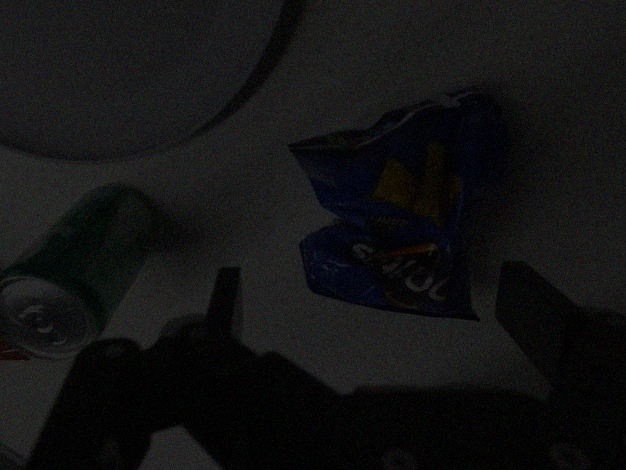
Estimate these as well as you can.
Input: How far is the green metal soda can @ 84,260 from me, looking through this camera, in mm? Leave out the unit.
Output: 233
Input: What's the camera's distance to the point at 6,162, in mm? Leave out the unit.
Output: 300
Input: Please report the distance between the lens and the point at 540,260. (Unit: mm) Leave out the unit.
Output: 312
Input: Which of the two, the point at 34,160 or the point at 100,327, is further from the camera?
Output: point at 34,160
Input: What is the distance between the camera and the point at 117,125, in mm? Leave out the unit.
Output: 275
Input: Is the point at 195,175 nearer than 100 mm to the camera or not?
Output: no
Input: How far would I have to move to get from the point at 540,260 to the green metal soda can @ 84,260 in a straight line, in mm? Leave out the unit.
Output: 270
